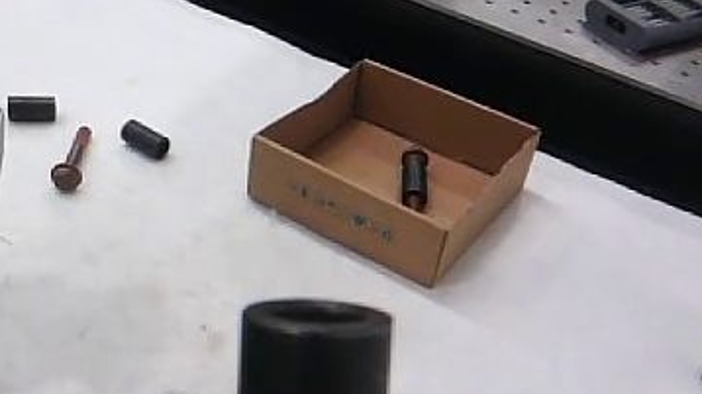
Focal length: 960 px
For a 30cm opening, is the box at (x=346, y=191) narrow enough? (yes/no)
Yes.
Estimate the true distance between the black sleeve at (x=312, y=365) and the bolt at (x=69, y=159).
Approx. 58.4cm.
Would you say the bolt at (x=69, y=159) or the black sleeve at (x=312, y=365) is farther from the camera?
The bolt.
